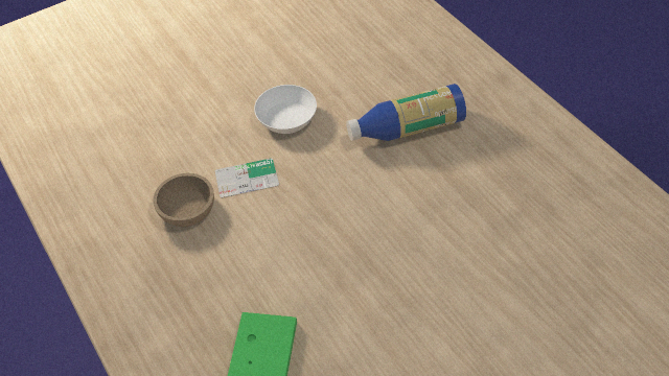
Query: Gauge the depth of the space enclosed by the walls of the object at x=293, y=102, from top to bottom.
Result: ~2.4 cm
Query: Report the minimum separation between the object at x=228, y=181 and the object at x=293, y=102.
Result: ~4.3 cm
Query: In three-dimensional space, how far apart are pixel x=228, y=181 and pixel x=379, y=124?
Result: ~23.3 cm
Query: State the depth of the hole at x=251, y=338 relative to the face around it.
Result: ~0.4 cm
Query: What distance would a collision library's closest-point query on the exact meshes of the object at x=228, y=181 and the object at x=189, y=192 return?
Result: ~1.3 cm
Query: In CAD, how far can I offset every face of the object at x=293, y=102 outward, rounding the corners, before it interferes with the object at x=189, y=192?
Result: ~12.7 cm
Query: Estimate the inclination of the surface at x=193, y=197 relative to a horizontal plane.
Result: ~0 degrees
